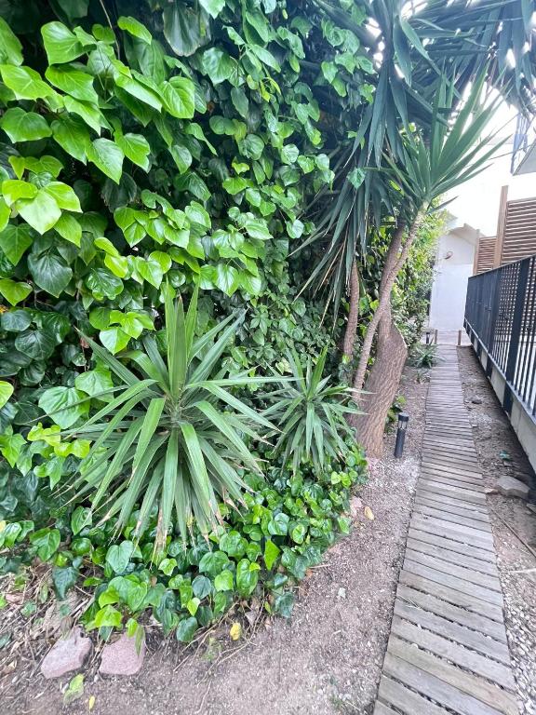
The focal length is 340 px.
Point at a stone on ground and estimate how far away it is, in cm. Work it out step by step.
Position in the image: (66, 654)
Edges: (44, 675), (87, 638)
Apparent size = √((87 - 44)² + (675 - 638)²) = 57 px
Physical size ≈ 21.5 cm
Depth = focal length · physical size / apparent size = 340 · 21.5 / 57 = 128.2 cm
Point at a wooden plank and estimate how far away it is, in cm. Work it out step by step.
Position in the image: (453, 653)
Edges: (393, 623), (513, 681)
Apparent size = √((513 - 393)² + (681 - 623)²) = 133 px
Physical size ≈ 51.9 cm
Depth = focal length · physical size / apparent size = 340 · 51.9 / 133 = 132.7 cm
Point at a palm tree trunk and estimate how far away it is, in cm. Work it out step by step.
Position in the image: (385, 290)
Edges: (354, 388), (419, 213)
Apparent size = √((419 - 354)² + (388 - 213)²) = 187 px
Physical size ≈ 121.5 cm
Depth = focal length · physical size / apparent size = 340 · 121.5 / 187 = 220.9 cm
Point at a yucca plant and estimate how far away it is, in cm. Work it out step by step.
Position in the image: (169, 430)
Edges: (141, 532), (195, 292)
Apparent size = √((195 - 141)² + (532 - 292)²) = 246 px
Physical size ≈ 97.7 cm
Depth = focal length · physical size / apparent size = 340 · 97.7 / 246 = 135.0 cm
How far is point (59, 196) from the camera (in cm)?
98.3
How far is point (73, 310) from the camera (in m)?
1.278
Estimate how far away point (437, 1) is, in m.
1.630
